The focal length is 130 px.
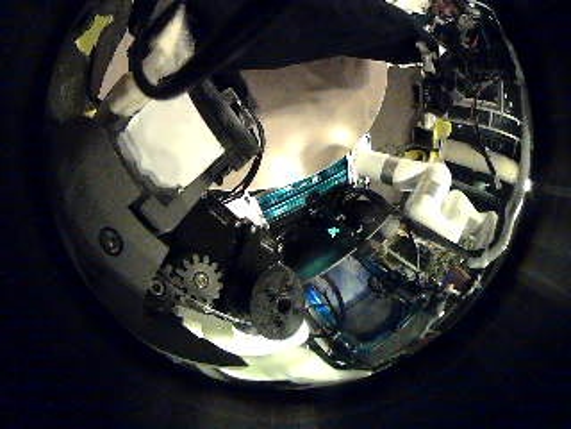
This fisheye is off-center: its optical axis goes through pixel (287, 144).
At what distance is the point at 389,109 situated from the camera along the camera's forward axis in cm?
162.4

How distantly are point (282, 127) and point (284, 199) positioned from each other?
0.724 ft

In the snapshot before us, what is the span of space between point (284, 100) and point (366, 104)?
263 mm

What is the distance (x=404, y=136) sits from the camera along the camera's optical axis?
193.8cm

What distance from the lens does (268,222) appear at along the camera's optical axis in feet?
1.21

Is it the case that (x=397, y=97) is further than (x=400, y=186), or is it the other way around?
(x=397, y=97)

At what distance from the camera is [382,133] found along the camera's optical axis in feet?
5.33

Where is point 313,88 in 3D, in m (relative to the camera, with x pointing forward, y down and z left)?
(0.284, -0.125, -0.056)

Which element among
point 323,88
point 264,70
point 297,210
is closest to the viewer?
point 264,70

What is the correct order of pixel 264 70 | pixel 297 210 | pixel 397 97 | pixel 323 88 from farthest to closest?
pixel 397 97 → pixel 297 210 → pixel 323 88 → pixel 264 70

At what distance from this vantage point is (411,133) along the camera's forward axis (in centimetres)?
206.9

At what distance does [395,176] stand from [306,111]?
12.07 inches

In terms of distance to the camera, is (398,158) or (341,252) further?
(398,158)

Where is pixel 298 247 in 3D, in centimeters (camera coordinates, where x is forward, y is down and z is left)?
(33.6, 30.2, -3.3)

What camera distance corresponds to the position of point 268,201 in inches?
14.09

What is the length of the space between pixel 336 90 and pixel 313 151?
161 millimetres

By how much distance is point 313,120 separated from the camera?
297 millimetres

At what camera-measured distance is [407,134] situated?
6.571 feet

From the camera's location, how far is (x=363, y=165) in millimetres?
417

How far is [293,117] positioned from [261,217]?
0.28m

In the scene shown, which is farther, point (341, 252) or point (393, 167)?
point (393, 167)

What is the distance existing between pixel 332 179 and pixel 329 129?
0.668 feet

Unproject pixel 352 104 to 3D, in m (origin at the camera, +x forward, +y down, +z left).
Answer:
(0.337, -0.109, -0.176)
